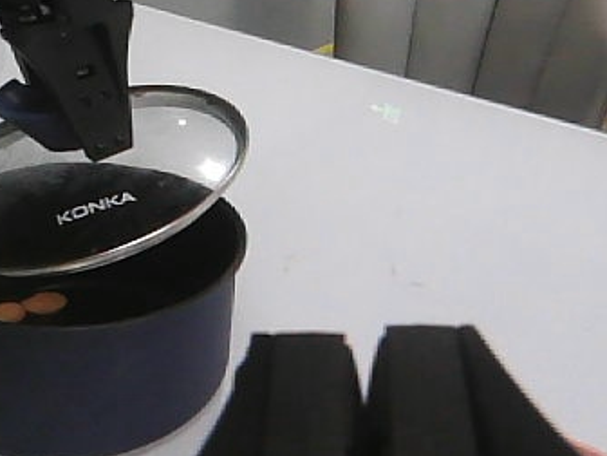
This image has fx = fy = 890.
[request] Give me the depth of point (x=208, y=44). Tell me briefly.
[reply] 104.2cm or so.
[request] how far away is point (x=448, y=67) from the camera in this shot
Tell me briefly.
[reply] Point (x=448, y=67) sits about 146.8cm away.
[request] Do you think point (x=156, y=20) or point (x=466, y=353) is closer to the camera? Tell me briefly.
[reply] Looks like point (x=466, y=353).
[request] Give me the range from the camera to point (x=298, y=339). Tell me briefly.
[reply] The depth is 12.7cm.
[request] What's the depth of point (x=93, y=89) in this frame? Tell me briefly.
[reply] About 41.3cm.
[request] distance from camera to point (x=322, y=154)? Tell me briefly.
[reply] It's roughly 80.2cm from the lens.
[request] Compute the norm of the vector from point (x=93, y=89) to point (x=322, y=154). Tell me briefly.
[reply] roughly 40.6cm
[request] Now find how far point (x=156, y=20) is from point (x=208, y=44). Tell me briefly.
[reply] 9.9cm or so.
